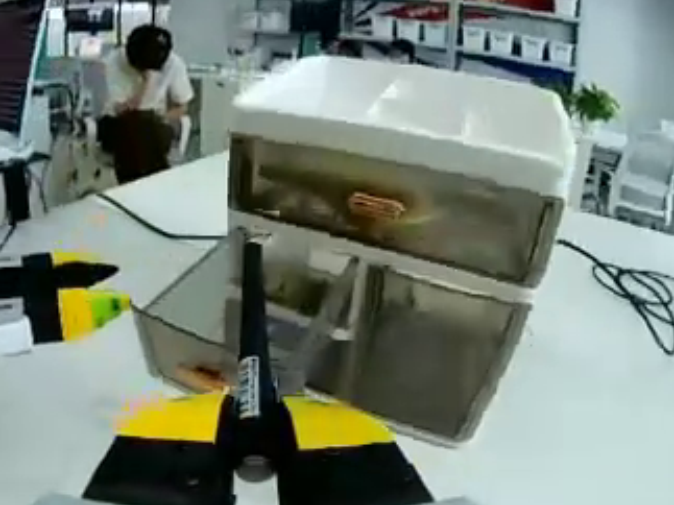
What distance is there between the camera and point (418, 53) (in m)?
4.75

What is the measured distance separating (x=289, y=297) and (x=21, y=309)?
186mm

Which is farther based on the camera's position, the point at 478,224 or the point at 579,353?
the point at 579,353

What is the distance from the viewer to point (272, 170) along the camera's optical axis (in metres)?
0.29

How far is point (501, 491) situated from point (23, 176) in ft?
2.81

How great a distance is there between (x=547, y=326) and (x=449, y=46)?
4843mm

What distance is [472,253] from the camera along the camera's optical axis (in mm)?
264

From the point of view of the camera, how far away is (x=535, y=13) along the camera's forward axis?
4.04 meters

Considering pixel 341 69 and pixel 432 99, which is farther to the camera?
pixel 341 69

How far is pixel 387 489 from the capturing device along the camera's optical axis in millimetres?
69

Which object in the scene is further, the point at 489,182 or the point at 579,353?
the point at 579,353

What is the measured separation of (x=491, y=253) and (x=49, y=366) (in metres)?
0.36

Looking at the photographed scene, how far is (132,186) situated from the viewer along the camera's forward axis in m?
0.75

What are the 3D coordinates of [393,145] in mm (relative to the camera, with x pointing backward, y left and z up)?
(-255, -35, 63)

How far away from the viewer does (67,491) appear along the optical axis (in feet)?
0.73

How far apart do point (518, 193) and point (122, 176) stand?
2098 millimetres

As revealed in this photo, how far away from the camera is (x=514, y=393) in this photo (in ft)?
1.28

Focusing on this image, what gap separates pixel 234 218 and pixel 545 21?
5.19 metres

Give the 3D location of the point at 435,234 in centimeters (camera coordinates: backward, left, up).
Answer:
(-26.9, -6.1, 1.0)

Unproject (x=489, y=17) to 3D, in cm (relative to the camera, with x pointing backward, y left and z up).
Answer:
(-430.4, -185.9, 256.2)

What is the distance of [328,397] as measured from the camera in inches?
13.72

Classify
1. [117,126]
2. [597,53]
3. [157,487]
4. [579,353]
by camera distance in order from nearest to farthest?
[157,487] → [579,353] → [117,126] → [597,53]

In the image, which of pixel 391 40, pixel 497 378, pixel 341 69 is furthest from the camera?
pixel 391 40
